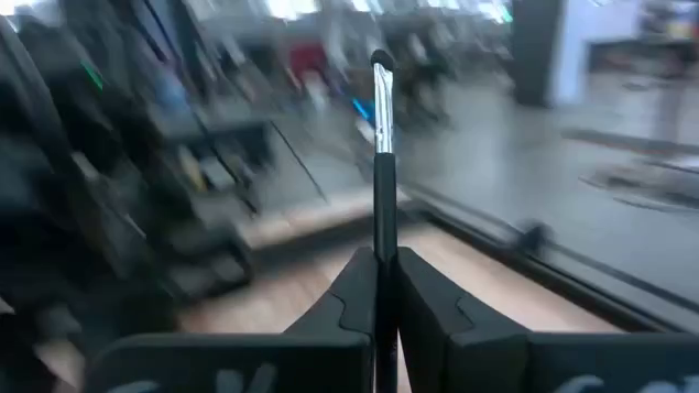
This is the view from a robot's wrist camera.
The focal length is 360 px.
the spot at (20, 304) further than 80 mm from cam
yes
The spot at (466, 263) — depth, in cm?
44.2
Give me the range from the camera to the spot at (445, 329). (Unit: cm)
6.1
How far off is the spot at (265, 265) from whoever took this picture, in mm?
458
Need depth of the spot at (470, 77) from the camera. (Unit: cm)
472.4
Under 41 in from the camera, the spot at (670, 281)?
no
